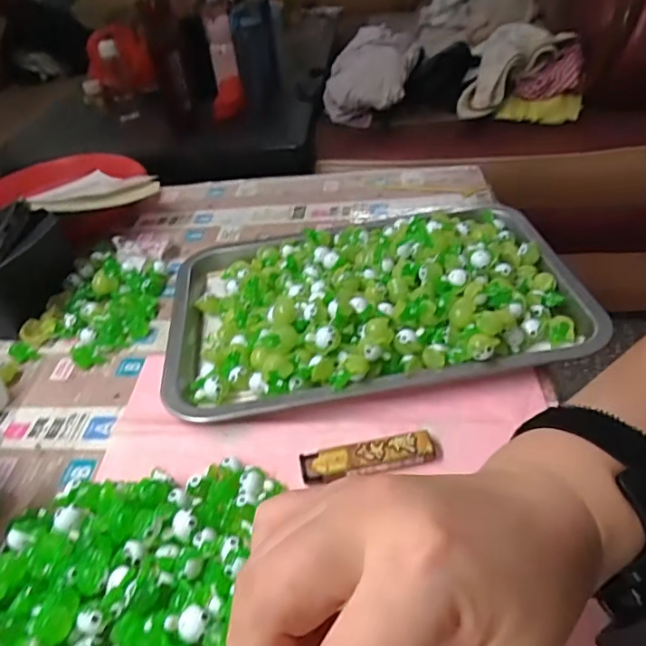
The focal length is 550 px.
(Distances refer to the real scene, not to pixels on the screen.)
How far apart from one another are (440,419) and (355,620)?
8.57 inches

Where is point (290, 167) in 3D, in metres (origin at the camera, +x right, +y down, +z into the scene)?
(-0.067, -0.324, 1.145)

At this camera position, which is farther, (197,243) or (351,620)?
(197,243)

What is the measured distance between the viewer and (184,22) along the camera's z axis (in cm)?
111.9

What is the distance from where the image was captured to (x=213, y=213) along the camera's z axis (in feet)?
1.959

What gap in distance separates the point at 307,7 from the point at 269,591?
5.386 ft

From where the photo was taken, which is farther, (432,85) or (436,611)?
(432,85)

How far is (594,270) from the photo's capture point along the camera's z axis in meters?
1.196

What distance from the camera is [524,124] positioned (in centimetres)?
101.6

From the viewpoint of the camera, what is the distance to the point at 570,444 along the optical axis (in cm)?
22.9

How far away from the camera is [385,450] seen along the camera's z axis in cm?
32.8

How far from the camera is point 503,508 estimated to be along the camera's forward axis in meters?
0.181

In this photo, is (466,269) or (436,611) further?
(466,269)

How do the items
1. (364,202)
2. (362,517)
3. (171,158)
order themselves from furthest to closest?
(171,158) → (364,202) → (362,517)

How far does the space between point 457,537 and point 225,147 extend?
3.612 ft

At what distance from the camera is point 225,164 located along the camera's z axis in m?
1.163

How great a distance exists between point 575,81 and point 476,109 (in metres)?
0.183

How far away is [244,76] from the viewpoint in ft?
3.690

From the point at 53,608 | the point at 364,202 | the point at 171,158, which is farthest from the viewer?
the point at 171,158

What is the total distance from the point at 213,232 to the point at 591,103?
80.9 cm

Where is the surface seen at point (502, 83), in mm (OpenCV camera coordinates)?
(313, -417, 957)

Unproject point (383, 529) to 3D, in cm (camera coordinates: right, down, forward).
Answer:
(1.8, 6.1, 16.1)

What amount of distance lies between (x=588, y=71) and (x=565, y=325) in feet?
2.776
